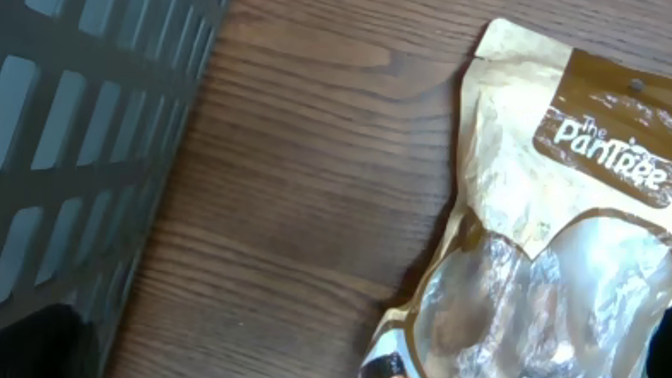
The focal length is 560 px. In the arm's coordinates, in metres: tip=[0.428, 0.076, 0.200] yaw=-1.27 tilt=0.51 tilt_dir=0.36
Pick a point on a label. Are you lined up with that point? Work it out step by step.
Label: at (623, 120)
Where the gripper would land: (364, 223)
Gap right in the image ≈ 0.122 m
Gap up in the image ≈ 0.053 m
Image right, in the arm's axes = (cos(yaw), sin(yaw)) = (cos(-1.27), sin(-1.27)) = (0.296, -0.955)
Image up, in the arm's axes = (-sin(yaw), cos(yaw)) = (0.955, 0.296)
Move = gap right × image right + gap up × image up = 0.122 × (0.296, -0.955) + 0.053 × (0.955, 0.296) = (0.087, -0.101) m
Goal = tip + move = (0.428, 0.076) + (0.087, -0.101) = (0.515, -0.025) m
Distance to move = √(0.087² + (-0.101)²) = 0.133 m
Lined up (within 0.02 m)? 0.133 ≥ 0.02, so no
